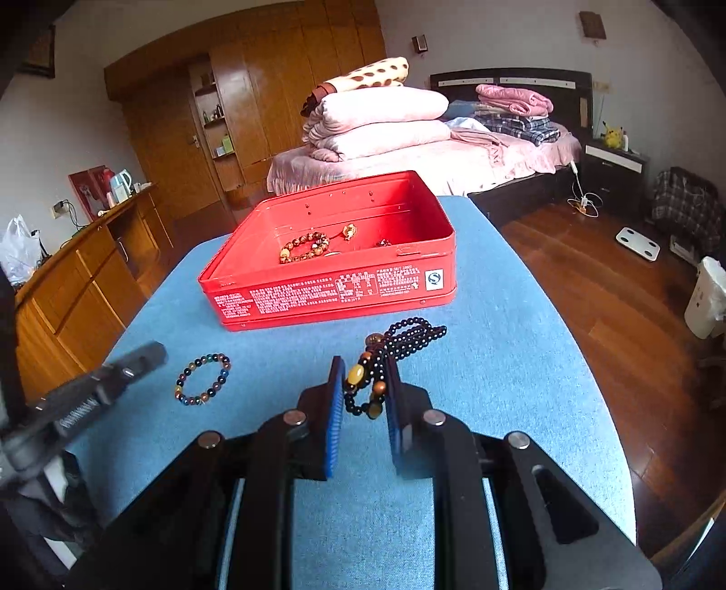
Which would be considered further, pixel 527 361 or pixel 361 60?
pixel 361 60

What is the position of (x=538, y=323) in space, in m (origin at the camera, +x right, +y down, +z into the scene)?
(0.152, 0.023, 0.208)

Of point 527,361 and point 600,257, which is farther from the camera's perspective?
point 600,257

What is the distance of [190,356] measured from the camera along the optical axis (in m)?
0.26

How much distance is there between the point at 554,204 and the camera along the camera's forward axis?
1.51 m

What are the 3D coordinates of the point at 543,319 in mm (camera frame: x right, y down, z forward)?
(159, 20, 210)

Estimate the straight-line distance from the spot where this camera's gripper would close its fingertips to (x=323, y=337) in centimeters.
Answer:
12.3

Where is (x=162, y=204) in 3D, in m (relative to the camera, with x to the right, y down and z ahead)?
(-1.840, -0.843, 1.950)

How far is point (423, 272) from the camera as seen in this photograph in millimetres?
229

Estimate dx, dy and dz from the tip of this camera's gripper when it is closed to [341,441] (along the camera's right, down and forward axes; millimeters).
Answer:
(-16, 59, 37)

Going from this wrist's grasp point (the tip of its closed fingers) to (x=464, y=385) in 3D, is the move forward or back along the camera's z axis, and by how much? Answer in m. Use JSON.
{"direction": "forward", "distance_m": 0.053}

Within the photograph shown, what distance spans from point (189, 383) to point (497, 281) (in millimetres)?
326

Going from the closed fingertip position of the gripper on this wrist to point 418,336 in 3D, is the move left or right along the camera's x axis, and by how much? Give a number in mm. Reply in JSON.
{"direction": "right", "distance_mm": 27}

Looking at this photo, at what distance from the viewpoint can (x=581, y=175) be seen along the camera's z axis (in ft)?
4.58

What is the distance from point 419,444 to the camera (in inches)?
2.75

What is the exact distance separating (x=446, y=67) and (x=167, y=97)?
3485mm

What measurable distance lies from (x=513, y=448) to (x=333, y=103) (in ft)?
3.97

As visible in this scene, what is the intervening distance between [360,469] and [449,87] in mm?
3410

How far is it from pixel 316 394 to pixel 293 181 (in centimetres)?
173.7

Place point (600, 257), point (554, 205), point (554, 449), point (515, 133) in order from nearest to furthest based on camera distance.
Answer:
point (554, 449)
point (600, 257)
point (515, 133)
point (554, 205)

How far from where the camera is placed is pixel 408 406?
82 mm

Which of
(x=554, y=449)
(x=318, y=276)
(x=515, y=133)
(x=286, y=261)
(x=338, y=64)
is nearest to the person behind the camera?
(x=554, y=449)

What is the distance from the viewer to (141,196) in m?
1.50

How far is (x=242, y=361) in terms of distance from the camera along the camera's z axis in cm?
24.0

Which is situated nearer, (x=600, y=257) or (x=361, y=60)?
(x=600, y=257)

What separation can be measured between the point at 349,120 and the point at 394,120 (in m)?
0.23

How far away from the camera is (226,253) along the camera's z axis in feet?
0.97
